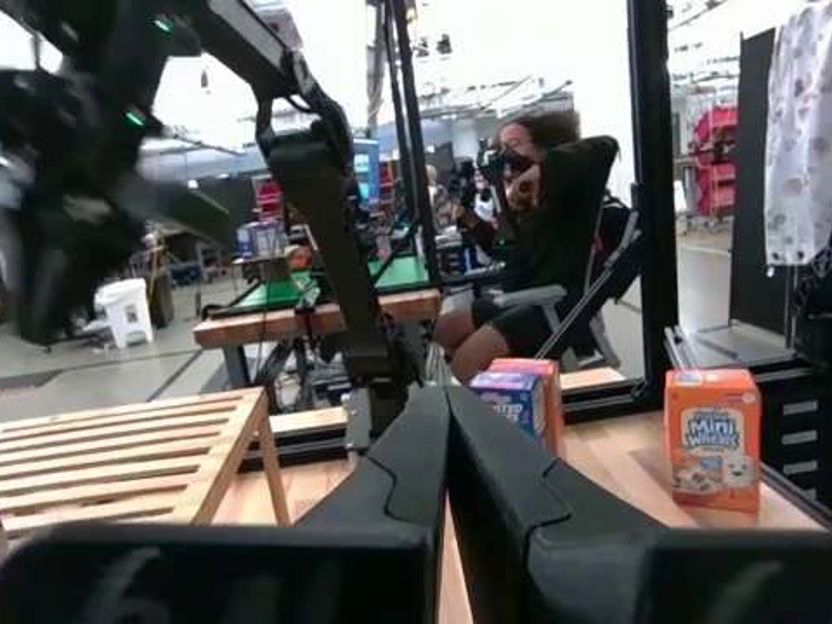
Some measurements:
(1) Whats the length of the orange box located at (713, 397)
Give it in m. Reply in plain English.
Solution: 0.132 metres.
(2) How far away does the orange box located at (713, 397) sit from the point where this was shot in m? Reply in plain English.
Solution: 0.510 metres, roughly.
